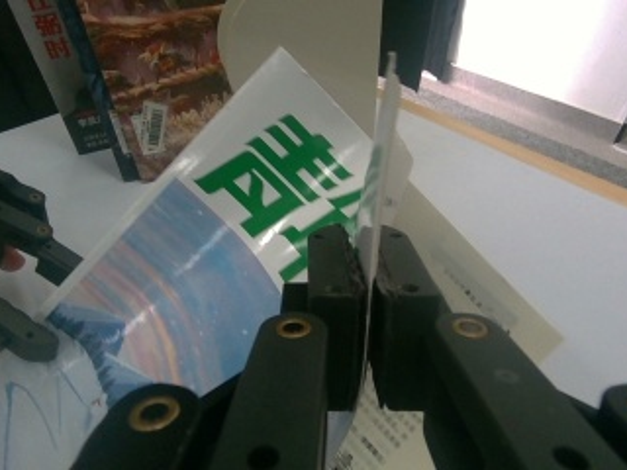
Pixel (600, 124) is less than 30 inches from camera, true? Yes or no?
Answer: No.
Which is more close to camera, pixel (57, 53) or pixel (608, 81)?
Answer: Pixel (57, 53).
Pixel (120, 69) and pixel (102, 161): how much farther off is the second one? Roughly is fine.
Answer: 3 inches.
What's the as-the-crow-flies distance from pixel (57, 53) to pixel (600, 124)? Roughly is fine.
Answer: 69 inches.
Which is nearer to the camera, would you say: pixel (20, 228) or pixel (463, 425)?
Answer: Pixel (463, 425).
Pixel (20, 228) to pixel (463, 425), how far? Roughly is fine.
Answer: 9 inches.
